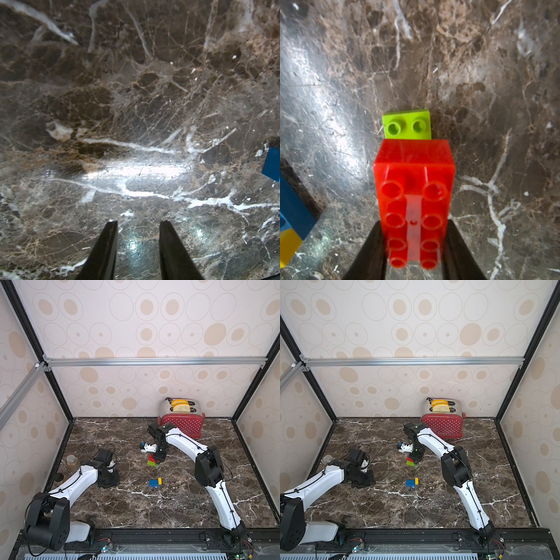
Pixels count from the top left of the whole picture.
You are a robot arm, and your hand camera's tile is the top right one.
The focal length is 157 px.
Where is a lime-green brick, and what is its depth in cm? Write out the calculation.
Position in the image: (406, 124)
Endpoints: (383, 126), (430, 124)
Size in the image = √((430 - 383)² + (126 - 124)²) = 47 px
Physical size ≈ 3.1 cm
Distance = focal length · physical size / size in the image = 157 · 3.1 / 47 = 10.4 cm
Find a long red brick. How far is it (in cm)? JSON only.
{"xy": [414, 169], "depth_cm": 6.3}
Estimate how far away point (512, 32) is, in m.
0.094
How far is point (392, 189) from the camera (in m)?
0.067
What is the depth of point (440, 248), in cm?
8.3
